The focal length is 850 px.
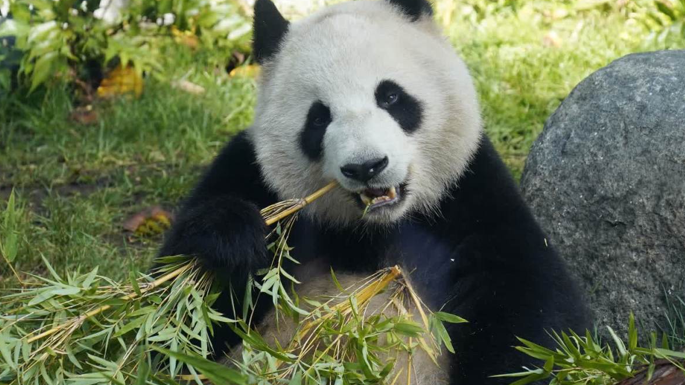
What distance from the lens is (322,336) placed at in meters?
3.05

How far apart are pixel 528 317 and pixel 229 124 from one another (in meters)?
3.81

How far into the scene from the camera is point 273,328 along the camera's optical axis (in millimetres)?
3531

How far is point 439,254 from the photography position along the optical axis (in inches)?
142

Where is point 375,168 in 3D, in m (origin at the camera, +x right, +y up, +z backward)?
(0.12, 0.09, -3.04)

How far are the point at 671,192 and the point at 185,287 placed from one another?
7.30ft

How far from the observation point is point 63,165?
5917 mm

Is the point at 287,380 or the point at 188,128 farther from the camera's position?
the point at 188,128

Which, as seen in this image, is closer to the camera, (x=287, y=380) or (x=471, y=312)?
(x=287, y=380)

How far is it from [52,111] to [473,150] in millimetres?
4119

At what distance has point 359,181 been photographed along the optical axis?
10.1 ft

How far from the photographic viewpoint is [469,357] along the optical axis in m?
3.28

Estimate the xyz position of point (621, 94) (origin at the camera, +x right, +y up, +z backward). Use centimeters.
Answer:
(138, 49, -428)

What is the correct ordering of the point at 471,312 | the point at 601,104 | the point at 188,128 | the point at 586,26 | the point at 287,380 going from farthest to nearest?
the point at 586,26 > the point at 188,128 > the point at 601,104 > the point at 471,312 > the point at 287,380

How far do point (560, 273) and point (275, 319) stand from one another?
46.5 inches

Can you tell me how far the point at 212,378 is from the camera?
218cm

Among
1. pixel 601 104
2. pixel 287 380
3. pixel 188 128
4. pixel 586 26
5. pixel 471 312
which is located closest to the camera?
pixel 287 380

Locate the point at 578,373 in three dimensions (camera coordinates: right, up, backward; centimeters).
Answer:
(78, -60, -283)

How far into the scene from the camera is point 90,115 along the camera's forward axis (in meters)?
6.73

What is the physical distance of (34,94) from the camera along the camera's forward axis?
22.2 feet

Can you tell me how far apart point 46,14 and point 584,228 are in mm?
4596

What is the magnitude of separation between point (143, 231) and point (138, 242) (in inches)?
3.9

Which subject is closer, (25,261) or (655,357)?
(655,357)
